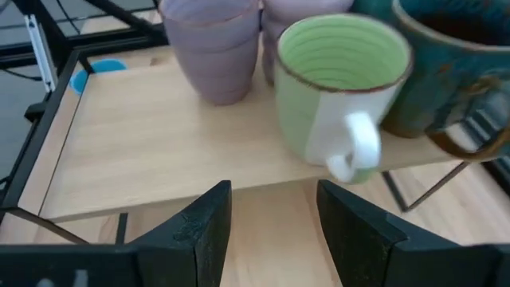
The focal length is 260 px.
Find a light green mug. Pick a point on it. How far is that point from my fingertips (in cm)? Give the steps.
Where the fingertips would meet: pixel (277, 188), depth ≈ 10.9 cm
Light green mug: pixel (344, 57), depth ≈ 20.9 cm
Ahead = object depth - fingertip depth = 20.9 - 10.9 = 10.0 cm
Right of the fingertips ≈ 6.4 cm
Down from the fingertips ≈ -9.0 cm
Straight-line distance = √(ahead² + right² + down²) = √(10.0² + 6.4² + (-9.0)²) = 14.9 cm
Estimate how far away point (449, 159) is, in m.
0.242
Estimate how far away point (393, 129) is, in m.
0.245
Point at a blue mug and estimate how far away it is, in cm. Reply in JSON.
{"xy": [456, 30], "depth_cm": 21.7}
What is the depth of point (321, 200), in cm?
10.1
